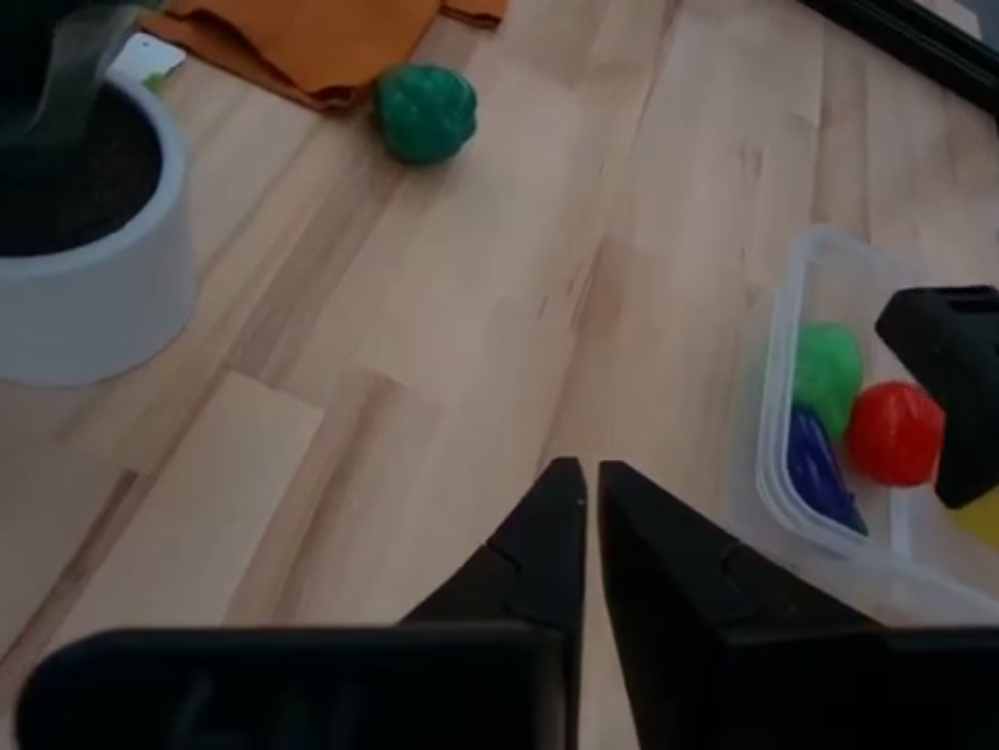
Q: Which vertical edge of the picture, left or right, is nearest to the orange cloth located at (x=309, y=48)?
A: Left
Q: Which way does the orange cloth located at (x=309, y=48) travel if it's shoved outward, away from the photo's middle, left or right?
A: Left
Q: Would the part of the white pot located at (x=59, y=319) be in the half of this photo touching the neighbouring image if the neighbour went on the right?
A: No
